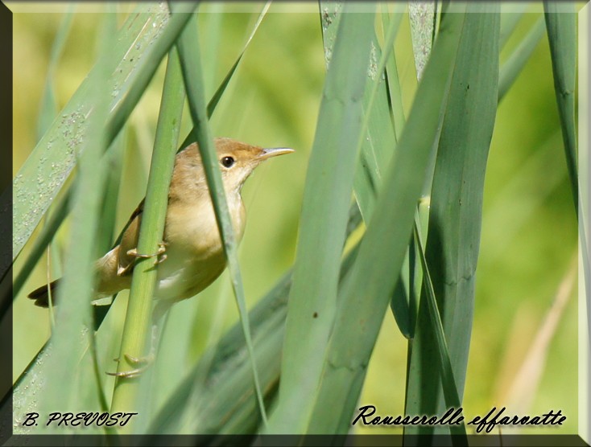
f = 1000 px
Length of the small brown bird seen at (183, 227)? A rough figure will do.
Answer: 12 cm
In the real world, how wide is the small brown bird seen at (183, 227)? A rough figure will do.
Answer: 4 cm
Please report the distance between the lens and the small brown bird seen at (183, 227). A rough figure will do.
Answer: 40 cm
